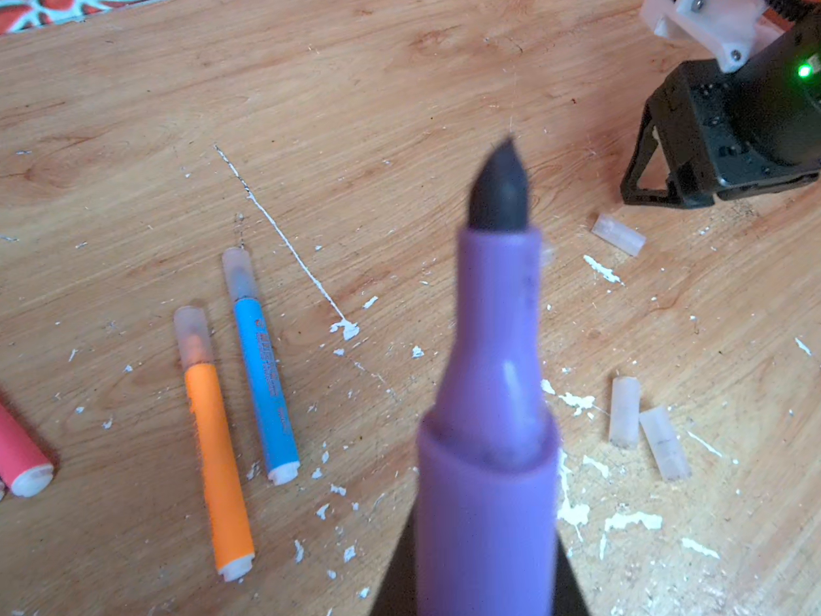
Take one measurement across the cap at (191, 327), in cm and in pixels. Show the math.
Real size ≈ 3.3 cm
Edge pixels: (187, 306), (198, 363)
Size in pixels = √((198 - 187)² + (363 - 306)²) = 58 px
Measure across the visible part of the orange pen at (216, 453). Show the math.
Real size ≈ 13.4 cm
Edge pixels: (191, 306), (238, 578)
Size in pixels = √((238 - 191)² + (578 - 306)²) = 276 px
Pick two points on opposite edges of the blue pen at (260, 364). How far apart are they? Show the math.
Real size ≈ 13.5 cm
Edge pixels: (236, 248), (286, 482)
Size in pixels = √((286 - 236)² + (482 - 248)²) = 239 px
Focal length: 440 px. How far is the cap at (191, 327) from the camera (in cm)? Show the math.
Distance = focal length × real size / size in pixels = 440 × 3.3 / 58 = 25.0 cm
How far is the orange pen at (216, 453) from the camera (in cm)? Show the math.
Distance = focal length × real size / size in pixels = 440 × 13.4 / 276 = 21.4 cm
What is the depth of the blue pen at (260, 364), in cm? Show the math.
Distance = focal length × real size / size in pixels = 440 × 13.5 / 239 = 24.9 cm
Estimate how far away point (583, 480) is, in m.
0.240
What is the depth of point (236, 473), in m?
0.220
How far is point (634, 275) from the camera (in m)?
0.309
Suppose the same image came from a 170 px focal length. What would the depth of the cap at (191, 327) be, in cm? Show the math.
Distance = focal length × real size / size in pixels = 170 × 3.3 / 58 = 9.7 cm
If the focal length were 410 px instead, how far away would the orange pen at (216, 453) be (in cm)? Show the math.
Distance = focal length × real size / size in pixels = 410 × 13.4 / 276 = 19.9 cm
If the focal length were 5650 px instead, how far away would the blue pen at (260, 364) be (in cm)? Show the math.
Distance = focal length × real size / size in pixels = 5650 × 13.5 / 239 = 319.1 cm
